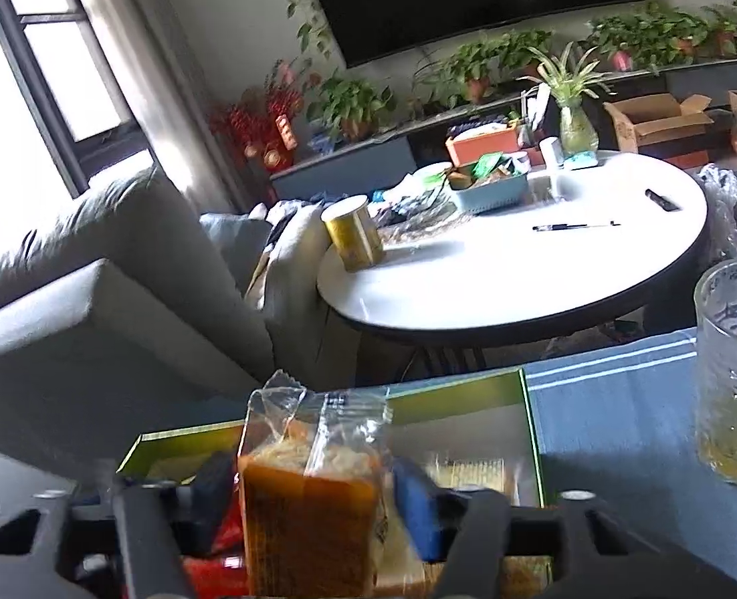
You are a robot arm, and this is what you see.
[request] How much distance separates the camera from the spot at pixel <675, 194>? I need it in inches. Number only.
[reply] 29.2
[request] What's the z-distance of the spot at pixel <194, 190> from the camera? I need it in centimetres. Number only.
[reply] 213.9
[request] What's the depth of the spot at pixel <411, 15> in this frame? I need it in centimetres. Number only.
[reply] 207.2
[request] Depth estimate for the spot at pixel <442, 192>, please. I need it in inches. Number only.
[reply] 40.0
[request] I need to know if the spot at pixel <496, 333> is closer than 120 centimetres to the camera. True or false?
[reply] True
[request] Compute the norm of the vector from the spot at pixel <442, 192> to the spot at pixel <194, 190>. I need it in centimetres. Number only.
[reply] 149.0
